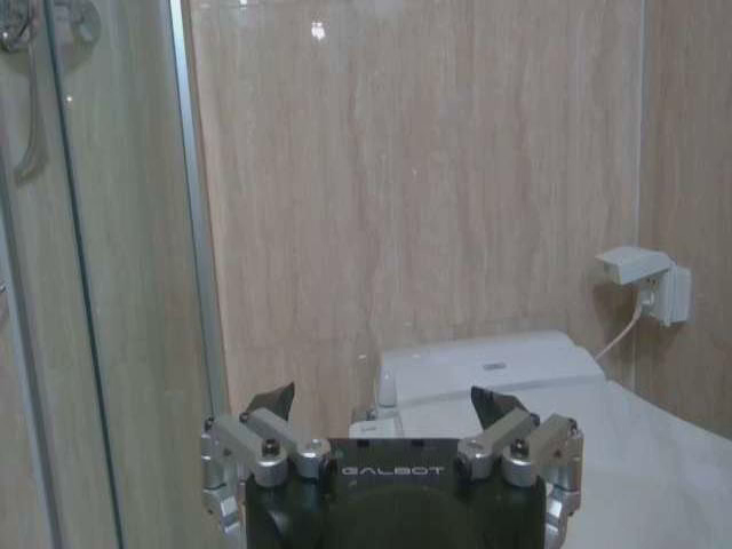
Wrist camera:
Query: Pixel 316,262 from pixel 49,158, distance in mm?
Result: 650 millimeters
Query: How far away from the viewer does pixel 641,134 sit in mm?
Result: 896 millimeters
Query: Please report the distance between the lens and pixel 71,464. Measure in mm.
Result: 881 millimeters
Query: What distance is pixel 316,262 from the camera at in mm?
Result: 889 millimeters
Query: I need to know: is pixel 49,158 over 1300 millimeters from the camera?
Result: no
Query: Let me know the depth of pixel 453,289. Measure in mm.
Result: 914 millimeters
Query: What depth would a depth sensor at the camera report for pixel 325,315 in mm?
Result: 901 millimeters
